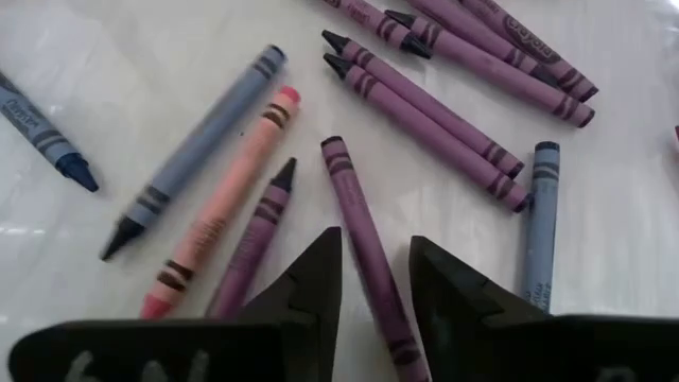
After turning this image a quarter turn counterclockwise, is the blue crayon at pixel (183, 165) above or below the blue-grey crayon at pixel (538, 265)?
Below
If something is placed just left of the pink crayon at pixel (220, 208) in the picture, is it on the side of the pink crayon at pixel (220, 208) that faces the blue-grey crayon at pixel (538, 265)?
No
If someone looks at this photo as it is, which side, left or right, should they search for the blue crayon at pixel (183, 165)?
Left
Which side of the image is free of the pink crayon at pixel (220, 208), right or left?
Right
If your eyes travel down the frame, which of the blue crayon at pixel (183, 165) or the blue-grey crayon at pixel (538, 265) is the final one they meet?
The blue-grey crayon
